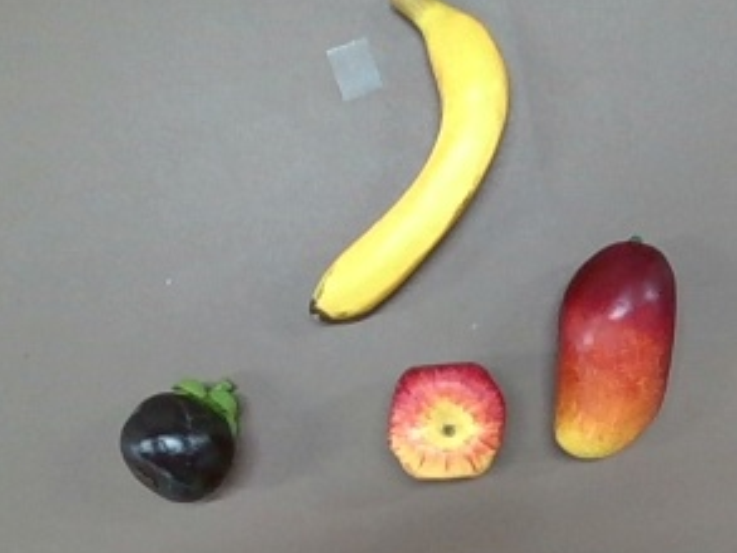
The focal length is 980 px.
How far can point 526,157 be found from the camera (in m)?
0.56

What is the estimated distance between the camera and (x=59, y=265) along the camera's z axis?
57.8cm

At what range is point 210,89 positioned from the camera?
1.875 ft

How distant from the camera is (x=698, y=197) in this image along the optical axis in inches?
21.84

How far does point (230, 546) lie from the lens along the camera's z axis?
22.62 inches

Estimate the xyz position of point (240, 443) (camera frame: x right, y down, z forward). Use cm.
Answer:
(-7.5, 9.9, 57.3)

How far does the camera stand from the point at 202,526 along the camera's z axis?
22.65 inches

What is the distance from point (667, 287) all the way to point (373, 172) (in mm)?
177

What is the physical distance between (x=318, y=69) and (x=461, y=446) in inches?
8.92

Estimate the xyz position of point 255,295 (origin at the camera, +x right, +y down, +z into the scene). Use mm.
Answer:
(-64, 12, 572)

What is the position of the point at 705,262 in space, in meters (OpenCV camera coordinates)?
(0.194, -0.008, 0.555)

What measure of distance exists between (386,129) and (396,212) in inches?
2.28

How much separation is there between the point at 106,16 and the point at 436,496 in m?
0.33

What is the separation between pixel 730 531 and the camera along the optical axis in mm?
555

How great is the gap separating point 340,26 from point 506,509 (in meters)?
0.29

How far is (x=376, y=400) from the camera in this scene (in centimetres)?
56.8

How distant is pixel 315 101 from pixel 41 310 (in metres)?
0.20

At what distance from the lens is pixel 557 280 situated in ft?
1.84
